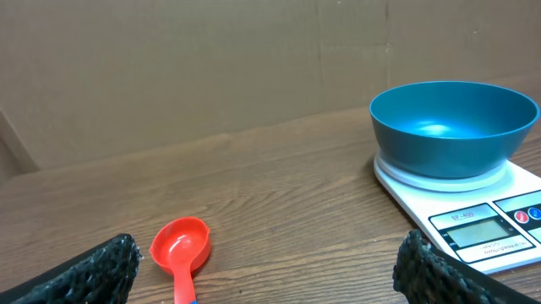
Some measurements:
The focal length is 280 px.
Which is nearer to the fingertips of the gripper, the blue bowl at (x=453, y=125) or the white scale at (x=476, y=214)? Answer in JSON.

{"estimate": "white scale"}

left or right of the jaws: the scoop at (x=179, y=249)
Answer in JSON.

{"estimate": "left"}

What is the projected distance from the fingertips to the scoop at (x=179, y=249) along the approach direction? (Unit: cm) Answer in JSON.

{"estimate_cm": 16.2}

